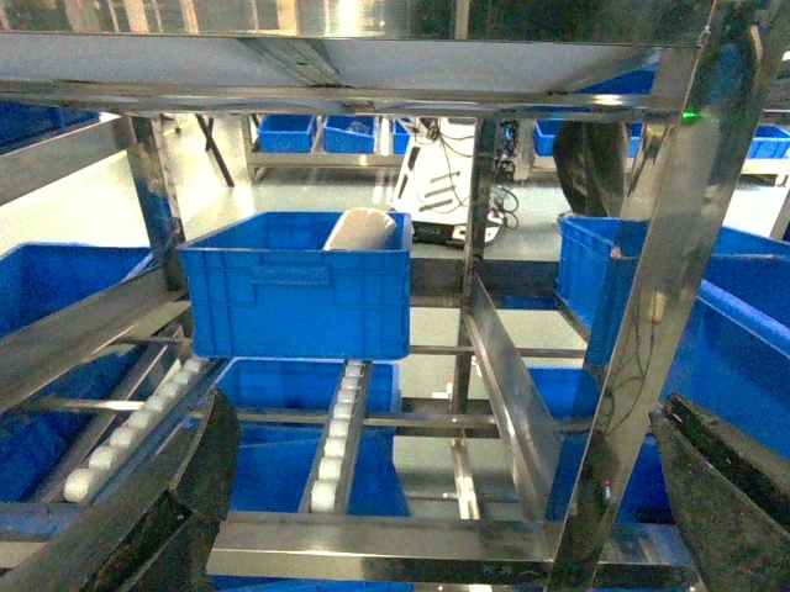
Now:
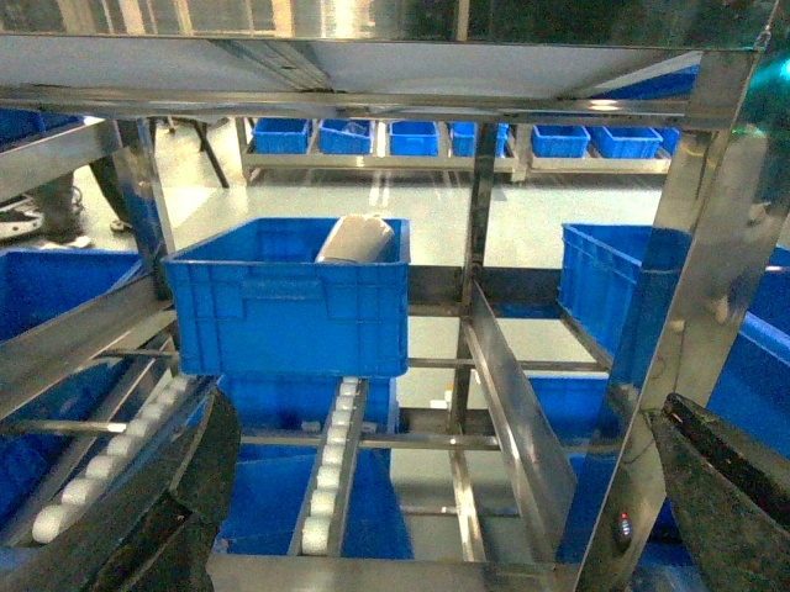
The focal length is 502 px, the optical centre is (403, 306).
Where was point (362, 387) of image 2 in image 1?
[366, 370]
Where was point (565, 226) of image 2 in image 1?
[563, 219]
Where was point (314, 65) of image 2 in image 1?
[325, 62]
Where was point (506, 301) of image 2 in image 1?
[506, 292]
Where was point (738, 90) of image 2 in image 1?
[686, 82]
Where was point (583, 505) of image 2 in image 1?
[567, 459]
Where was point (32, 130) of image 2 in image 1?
[52, 126]
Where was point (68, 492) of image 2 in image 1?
[94, 458]
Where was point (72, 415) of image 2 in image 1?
[90, 395]
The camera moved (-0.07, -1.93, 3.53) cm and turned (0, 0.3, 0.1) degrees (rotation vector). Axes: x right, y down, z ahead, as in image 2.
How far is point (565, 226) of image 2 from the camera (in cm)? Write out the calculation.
Match in image 1: (563, 219)
Lens distortion: small
Corrected for the turn = (563, 219) rotated by (0, -0.3, -0.1) degrees = (560, 219)
Shift in y = 219 - 226 = -7 px, too small to triangulate
Estimated depth ~ 99.1 cm
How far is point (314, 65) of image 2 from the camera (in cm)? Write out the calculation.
Match in image 1: (325, 62)
Lens distortion: small
Corrected for the turn = (325, 62) rotated by (0, -0.3, -0.1) degrees = (322, 62)
Shift in x = 322 - 314 = 8 px, too small to triangulate
Estimated depth ~ 29.2 cm
